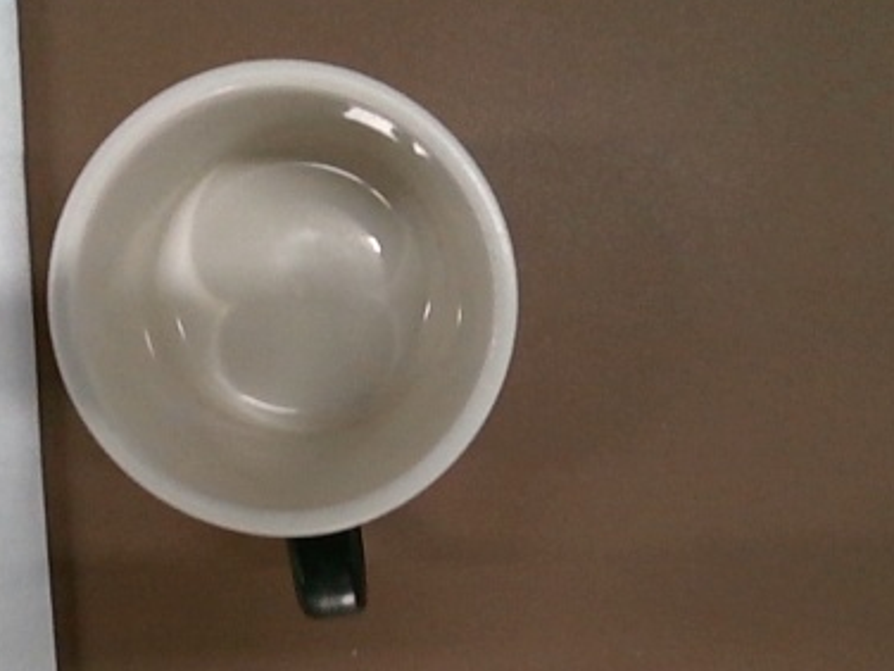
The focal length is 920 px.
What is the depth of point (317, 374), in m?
0.273
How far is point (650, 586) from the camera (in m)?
0.285
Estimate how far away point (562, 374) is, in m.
0.274
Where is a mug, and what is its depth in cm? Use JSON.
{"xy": [281, 279], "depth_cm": 26.9}
